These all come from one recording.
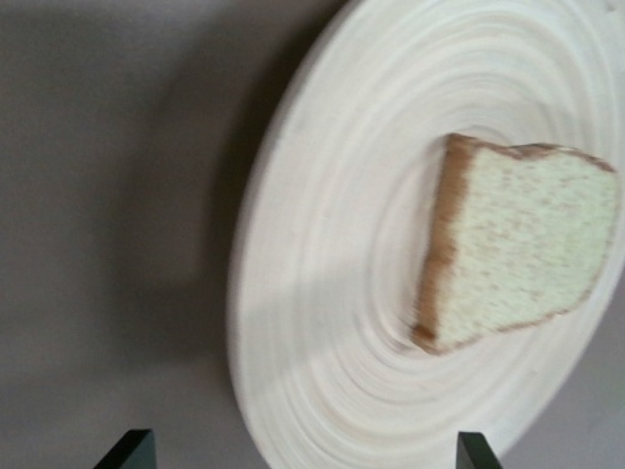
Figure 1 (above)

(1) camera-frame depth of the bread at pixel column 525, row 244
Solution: 295 mm
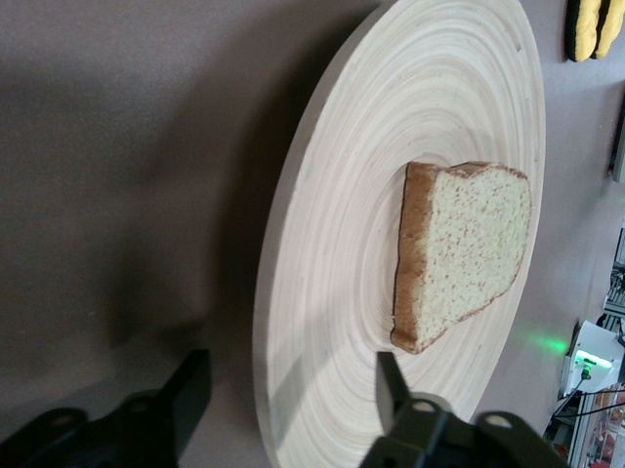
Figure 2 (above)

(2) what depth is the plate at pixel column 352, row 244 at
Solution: 194 mm
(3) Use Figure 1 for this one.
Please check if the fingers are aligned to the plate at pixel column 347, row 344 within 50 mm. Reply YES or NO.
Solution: YES
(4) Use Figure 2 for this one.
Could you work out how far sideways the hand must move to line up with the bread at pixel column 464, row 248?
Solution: right: 110 mm
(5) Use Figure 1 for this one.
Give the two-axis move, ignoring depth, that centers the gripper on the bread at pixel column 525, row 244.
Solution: right: 119 mm and up: 65 mm
